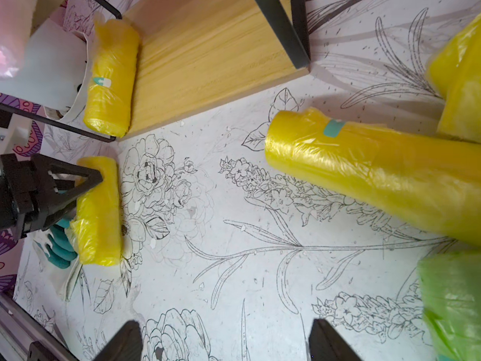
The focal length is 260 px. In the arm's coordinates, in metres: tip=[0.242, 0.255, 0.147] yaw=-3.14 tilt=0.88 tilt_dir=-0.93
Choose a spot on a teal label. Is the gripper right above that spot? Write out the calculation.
Teal label: at (332, 130)
Spot straight below the gripper: (327, 288)
Offset right in the image ≈ 0.022 m
Offset up in the image ≈ 0.102 m
Image right, in the arm's axes = (cos(yaw), sin(yaw)) = (cos(-3.14), sin(-3.14)) = (-1.000, -0.002)
Image up, in the arm's axes = (-sin(yaw), cos(yaw)) = (0.002, -1.000)
Move = offset right × image right + offset up × image up = 0.022 × (-1.000, -0.002) + 0.102 × (0.002, -1.000) = (-0.022, -0.102) m
New position = tip + move = (0.242, 0.255) + (-0.022, -0.102) = (0.220, 0.153) m
Length of the move = √((-0.022)² + (-0.102)²) = 0.104 m
Lined up (within 0.02 m)? 0.104 ≥ 0.02, so no
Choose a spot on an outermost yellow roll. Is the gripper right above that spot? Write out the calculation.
Outermost yellow roll: at (445, 184)
Spot straight below the gripper: (327, 288)
Offset right in the image ≈ 0.076 m
Offset up in the image ≈ 0.061 m
Image right, in the arm's axes = (cos(yaw), sin(yaw)) = (cos(-3.14), sin(-3.14)) = (-1.000, -0.002)
Image up, in the arm's axes = (-sin(yaw), cos(yaw)) = (0.002, -1.000)
Move = offset right × image right + offset up × image up = 0.076 × (-1.000, -0.002) + 0.061 × (0.002, -1.000) = (-0.076, -0.061) m
New position = tip + move = (0.242, 0.255) + (-0.076, -0.061) = (0.166, 0.194) m
Length of the move = √((-0.076)² + (-0.061)²) = 0.097 m
Lined up (within 0.02 m)? 0.097 ≥ 0.02, so no
